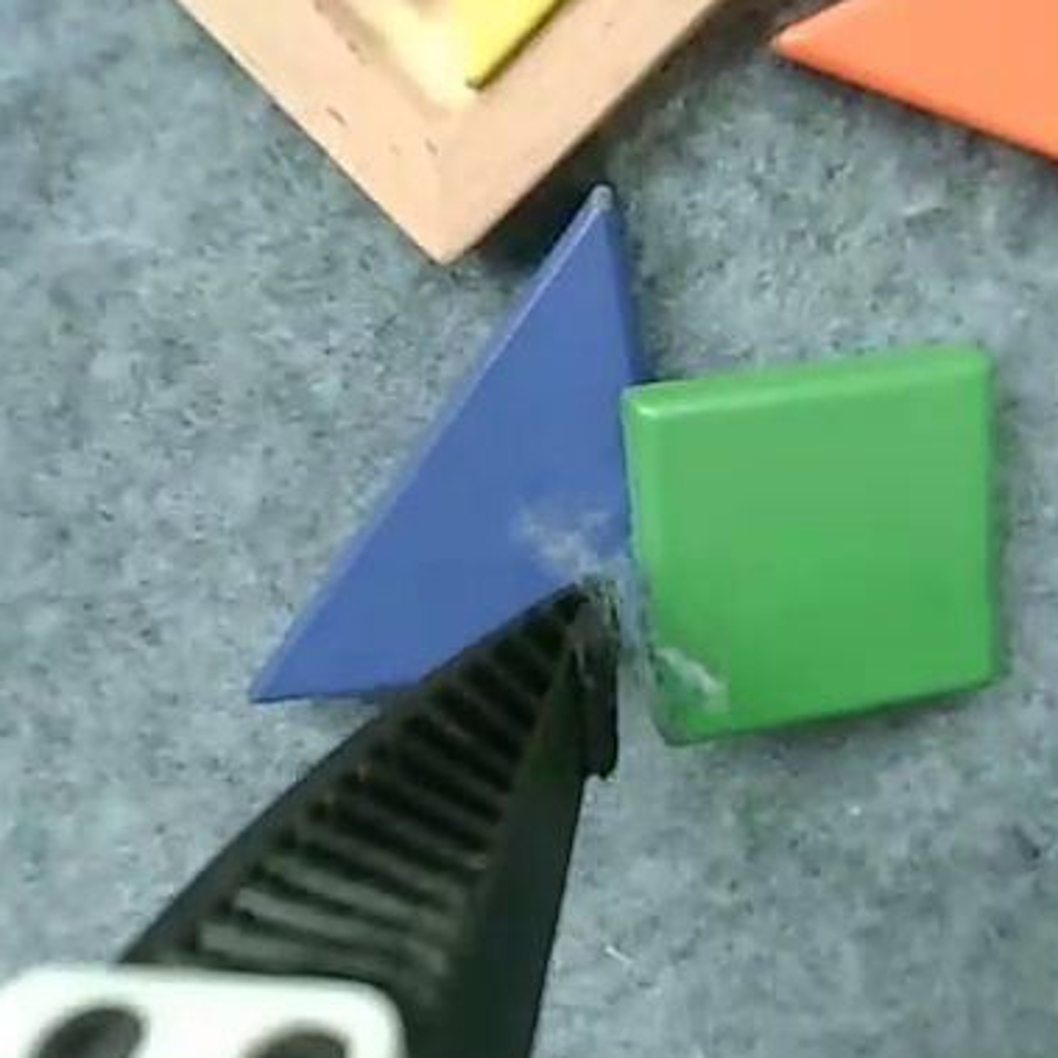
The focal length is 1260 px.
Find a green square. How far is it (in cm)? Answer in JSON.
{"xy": [813, 537], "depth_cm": 12.1}
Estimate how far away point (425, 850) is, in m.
0.092
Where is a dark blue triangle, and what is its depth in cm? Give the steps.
Location: (492, 495)
Endpoints: (424, 440), (601, 562)
Size in pixels = √((601 − 424)² + (562 − 440)²) = 215 px
Actual size ≈ 2.2 cm
Depth = focal length × actual size / size in pixels = 1260 × 2.2 / 215 = 12.9 cm
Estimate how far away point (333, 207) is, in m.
0.129
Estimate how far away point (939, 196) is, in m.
0.124
